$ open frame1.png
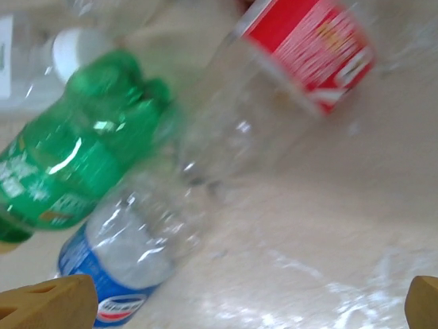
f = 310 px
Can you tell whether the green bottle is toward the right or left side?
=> left
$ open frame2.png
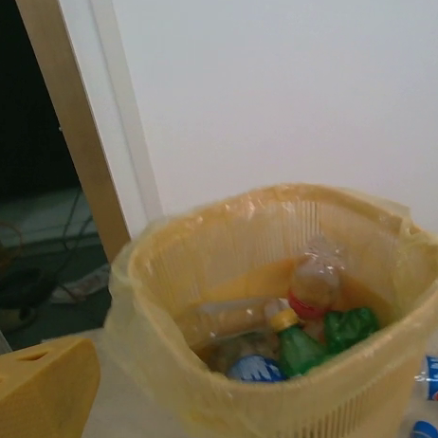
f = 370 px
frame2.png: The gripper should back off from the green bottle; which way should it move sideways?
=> left
